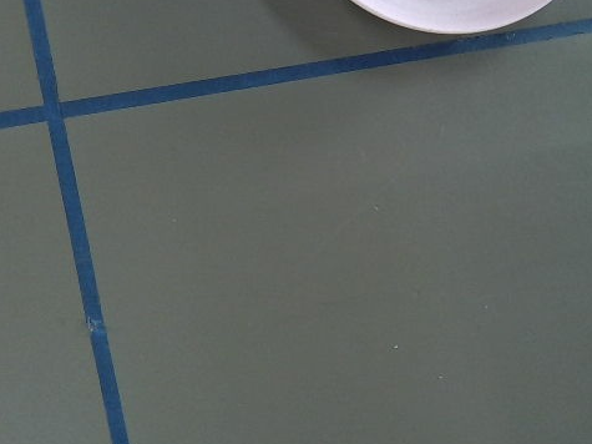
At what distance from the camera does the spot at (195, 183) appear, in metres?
0.377

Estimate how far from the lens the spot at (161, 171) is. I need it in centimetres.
37.4

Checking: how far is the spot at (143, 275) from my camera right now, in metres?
0.377

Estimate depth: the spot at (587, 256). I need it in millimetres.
410

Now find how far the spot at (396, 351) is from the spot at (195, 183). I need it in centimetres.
17.7

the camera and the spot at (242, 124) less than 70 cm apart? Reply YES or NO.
YES

